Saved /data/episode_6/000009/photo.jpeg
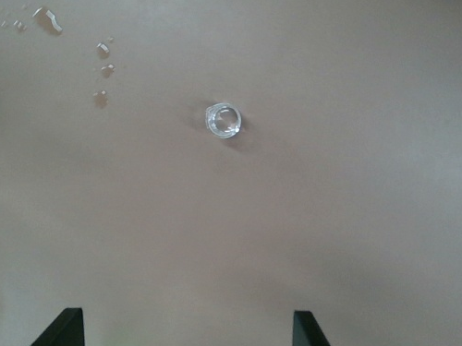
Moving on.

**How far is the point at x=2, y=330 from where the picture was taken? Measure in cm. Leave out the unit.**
66.0

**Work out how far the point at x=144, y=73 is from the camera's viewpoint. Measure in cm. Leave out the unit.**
55.8

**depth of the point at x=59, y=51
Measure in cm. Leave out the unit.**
56.3

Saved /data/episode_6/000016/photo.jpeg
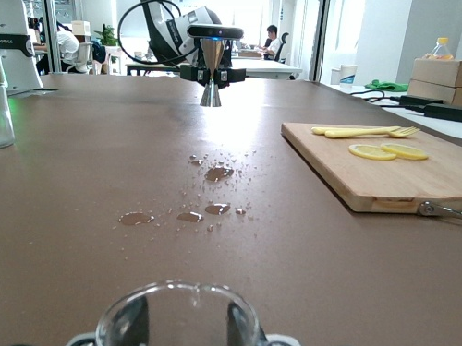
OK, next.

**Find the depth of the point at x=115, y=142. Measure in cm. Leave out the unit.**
53.1

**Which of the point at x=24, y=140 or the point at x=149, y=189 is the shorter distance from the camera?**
point at x=149, y=189

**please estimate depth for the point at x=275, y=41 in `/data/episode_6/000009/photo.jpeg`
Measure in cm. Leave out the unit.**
53.4

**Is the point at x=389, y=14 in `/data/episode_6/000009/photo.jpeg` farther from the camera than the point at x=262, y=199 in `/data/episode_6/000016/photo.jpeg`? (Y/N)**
Y

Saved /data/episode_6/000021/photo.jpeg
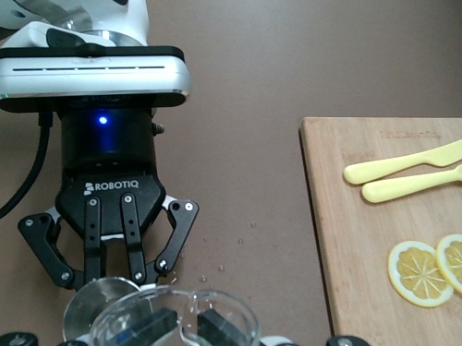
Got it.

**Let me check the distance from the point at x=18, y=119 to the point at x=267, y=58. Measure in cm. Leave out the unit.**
32.5

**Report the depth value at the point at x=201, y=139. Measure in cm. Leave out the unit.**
41.4

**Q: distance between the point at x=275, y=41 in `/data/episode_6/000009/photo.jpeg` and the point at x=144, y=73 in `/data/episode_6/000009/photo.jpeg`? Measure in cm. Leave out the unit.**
20.5

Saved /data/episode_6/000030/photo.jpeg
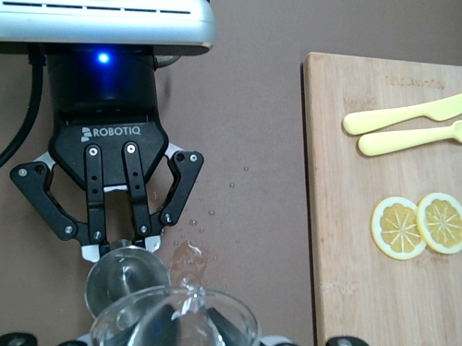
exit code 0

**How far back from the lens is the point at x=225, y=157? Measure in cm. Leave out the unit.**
35.7

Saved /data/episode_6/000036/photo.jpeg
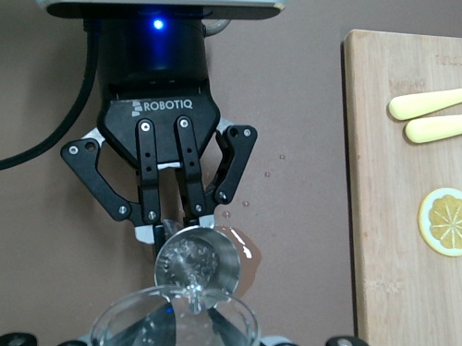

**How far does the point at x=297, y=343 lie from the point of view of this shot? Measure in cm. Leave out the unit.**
29.8

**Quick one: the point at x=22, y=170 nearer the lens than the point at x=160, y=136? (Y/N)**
N

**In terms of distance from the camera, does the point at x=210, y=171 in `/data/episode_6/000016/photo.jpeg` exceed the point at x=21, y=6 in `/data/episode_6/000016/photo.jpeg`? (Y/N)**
N

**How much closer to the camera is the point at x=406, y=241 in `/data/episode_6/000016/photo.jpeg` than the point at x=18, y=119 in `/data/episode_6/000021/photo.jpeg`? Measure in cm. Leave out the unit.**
12.8

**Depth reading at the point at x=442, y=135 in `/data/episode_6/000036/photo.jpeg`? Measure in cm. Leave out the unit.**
33.2

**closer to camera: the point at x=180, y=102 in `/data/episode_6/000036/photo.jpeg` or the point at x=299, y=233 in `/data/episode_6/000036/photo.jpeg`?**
point at x=180, y=102 in `/data/episode_6/000036/photo.jpeg`

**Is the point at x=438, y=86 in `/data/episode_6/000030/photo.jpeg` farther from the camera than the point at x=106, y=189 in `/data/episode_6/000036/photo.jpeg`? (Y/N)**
Y

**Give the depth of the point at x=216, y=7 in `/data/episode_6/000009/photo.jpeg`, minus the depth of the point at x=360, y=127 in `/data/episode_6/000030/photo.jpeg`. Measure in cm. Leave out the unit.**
17.3

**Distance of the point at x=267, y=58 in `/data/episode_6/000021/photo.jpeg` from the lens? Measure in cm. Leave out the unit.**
49.4

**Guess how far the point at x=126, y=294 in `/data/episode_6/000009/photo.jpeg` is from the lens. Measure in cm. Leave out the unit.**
62.5

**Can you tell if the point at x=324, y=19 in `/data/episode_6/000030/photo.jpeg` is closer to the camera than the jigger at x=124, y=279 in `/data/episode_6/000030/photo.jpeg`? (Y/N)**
N

